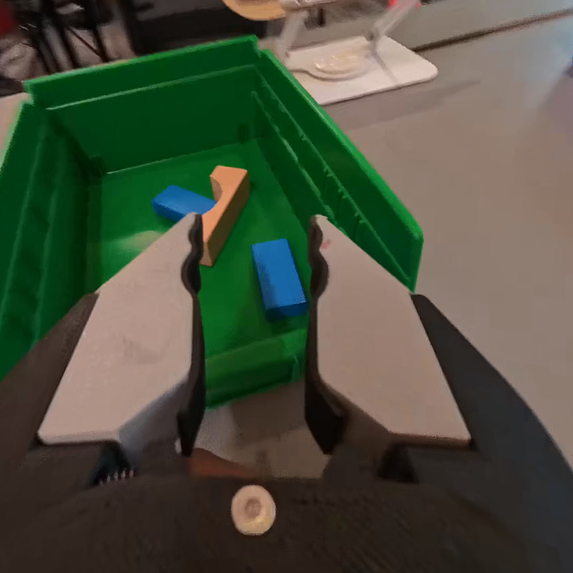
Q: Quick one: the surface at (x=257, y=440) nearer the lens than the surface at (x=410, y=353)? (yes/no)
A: no
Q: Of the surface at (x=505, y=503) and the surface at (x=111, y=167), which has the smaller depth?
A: surface at (x=505, y=503)
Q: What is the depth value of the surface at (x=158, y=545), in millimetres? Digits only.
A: 49
